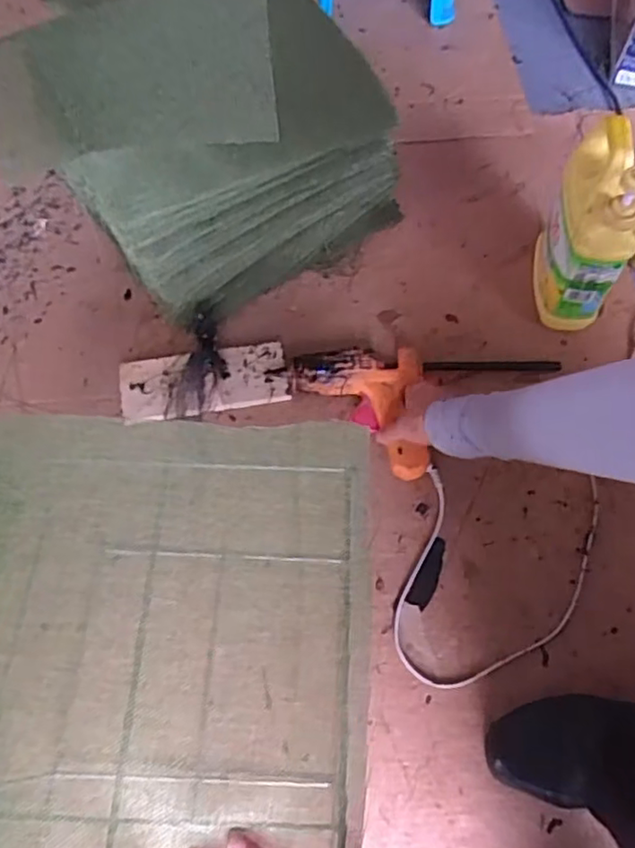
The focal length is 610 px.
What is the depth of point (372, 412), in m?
0.693
